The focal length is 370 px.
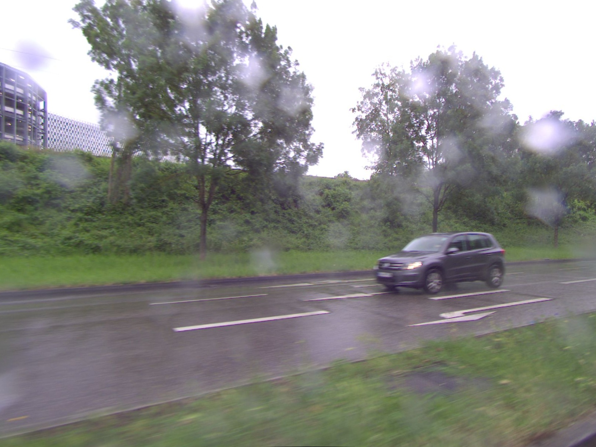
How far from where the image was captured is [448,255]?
9770mm

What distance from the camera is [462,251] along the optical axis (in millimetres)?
10080

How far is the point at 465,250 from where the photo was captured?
10.1 m

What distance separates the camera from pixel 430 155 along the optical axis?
76.6 feet

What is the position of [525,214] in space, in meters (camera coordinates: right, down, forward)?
(26.79, -1.01, 42.15)

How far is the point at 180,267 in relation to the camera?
13.1 m

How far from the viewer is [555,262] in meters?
23.5

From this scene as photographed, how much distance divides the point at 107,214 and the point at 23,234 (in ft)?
12.5

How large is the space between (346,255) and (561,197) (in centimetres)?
2291

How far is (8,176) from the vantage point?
19.4 meters

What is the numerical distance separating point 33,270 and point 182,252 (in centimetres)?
679

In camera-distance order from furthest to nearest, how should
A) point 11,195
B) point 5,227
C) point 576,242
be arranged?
point 576,242
point 11,195
point 5,227

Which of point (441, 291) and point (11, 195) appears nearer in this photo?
point (441, 291)

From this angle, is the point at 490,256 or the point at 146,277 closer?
the point at 490,256

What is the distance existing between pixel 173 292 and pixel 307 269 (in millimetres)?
4885

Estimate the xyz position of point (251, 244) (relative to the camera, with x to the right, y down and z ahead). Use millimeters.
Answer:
(-2524, 1088, 20346)

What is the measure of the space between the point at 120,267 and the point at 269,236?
977cm

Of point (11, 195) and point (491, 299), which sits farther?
point (11, 195)

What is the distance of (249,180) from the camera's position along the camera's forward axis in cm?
1504

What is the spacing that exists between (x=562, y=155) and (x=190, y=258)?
2976 centimetres

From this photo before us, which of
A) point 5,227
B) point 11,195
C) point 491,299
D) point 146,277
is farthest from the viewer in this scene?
point 11,195

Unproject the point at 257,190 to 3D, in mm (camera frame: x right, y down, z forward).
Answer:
(-1981, -1539, 18159)

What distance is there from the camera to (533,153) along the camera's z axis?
95.0ft
